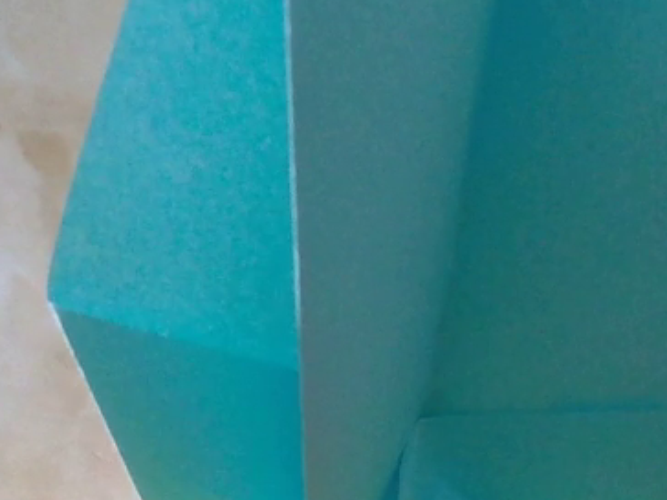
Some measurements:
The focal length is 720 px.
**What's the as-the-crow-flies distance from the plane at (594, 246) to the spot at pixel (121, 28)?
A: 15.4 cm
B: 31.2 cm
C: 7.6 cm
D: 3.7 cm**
C

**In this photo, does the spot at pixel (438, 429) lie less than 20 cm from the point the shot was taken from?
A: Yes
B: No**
A

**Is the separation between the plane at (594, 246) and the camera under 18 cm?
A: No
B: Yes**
B

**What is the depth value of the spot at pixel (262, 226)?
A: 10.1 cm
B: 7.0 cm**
A

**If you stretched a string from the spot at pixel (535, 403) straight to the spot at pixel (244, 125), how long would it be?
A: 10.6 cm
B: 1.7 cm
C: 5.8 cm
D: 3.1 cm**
C

